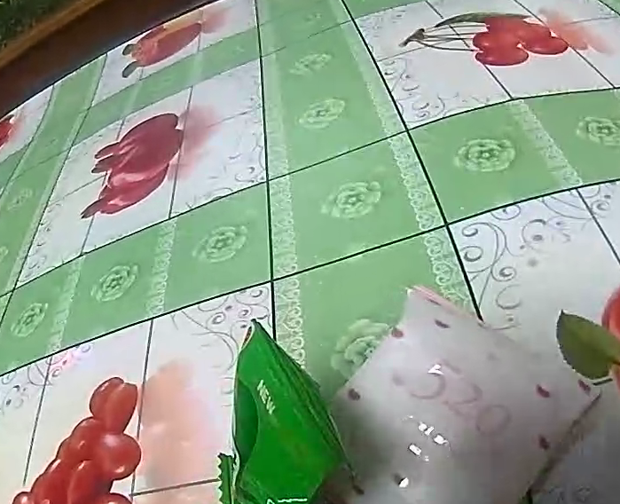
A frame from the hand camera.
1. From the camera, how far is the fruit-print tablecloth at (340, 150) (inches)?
Maybe 8.7 in.
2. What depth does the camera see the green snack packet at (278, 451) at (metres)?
Roughly 0.094 m.
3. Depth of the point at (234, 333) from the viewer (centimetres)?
It's roughly 17.2 cm from the lens.
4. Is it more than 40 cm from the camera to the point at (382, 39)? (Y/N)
N
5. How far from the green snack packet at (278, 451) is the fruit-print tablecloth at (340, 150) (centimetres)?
~15.1 cm
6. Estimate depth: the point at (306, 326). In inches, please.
6.4 in, roughly.
